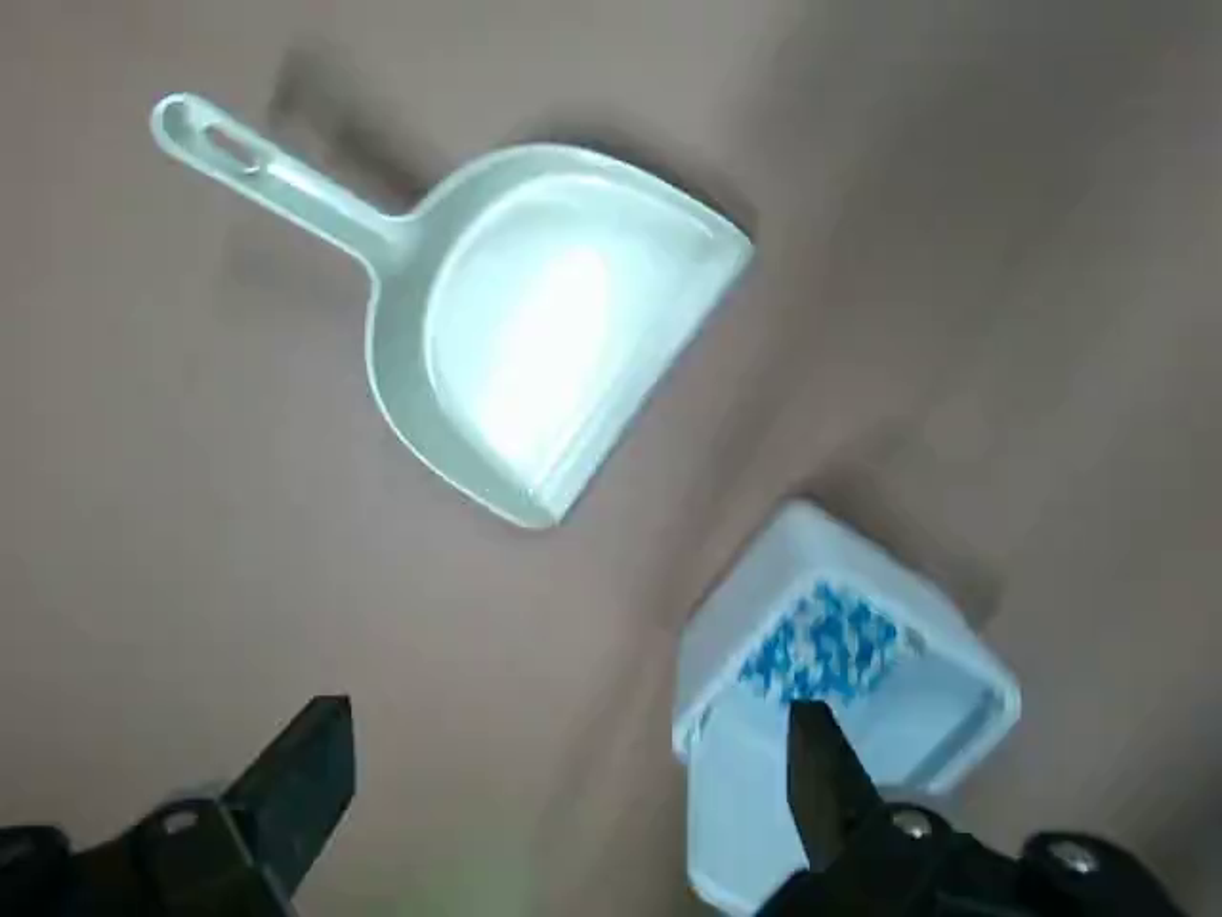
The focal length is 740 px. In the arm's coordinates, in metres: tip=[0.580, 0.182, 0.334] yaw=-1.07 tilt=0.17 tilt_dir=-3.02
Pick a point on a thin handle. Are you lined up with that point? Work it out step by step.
Thin handle: pixel (193, 128)
Going straight down, the gripper lands at: (643, 398)
Gap right in the picture ≈ -0.228 m
Gap up in the picture ≈ 0.157 m
Picture right, in the arm's axes = (cos(yaw), sin(yaw)) = (cos(-1.07), sin(-1.07)) = (0.480, -0.877)
Picture up, in the arm's axes = (-sin(yaw), cos(yaw)) = (0.877, 0.480)
Move = gap right × picture right + gap up × picture up = -0.228 × (0.480, -0.877) + 0.157 × (0.877, 0.480) = (0.028, 0.275) m
Goal = tip + move = (0.580, 0.182) + (0.028, 0.275) = (0.608, 0.457) m
Length of the move = √(0.028² + 0.275²) = 0.276 m
Lined up (within 0.02 m)? 0.276 ≥ 0.02, so no
